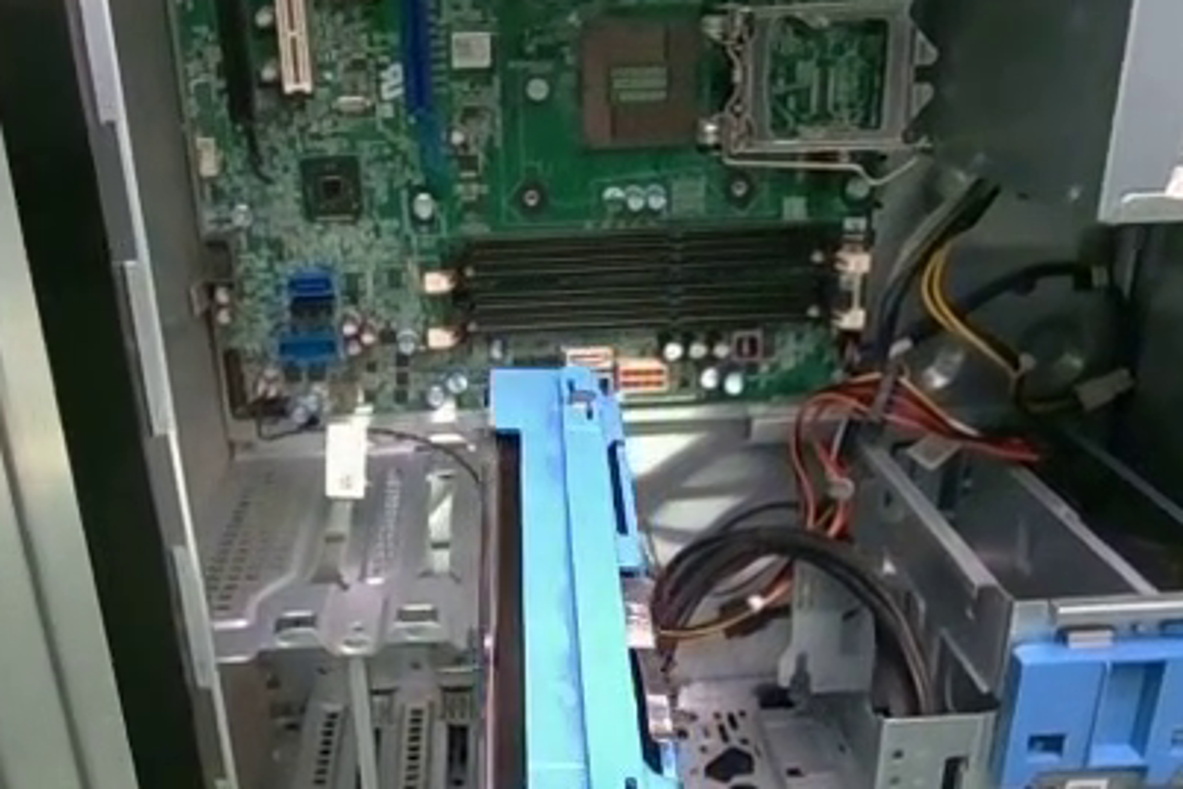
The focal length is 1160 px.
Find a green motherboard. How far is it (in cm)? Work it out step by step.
Location: (544, 60)
Endpoints: (183, 99), (902, 99)
Size in pixels = 902 - 183 = 719 px
Physical size ≈ 24.6 cm
Distance = focal length · physical size / size in pixels = 1160 · 24.6 / 719 = 39.7 cm
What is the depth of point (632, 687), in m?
0.163
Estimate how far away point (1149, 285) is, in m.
0.437
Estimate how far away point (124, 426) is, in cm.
28.7
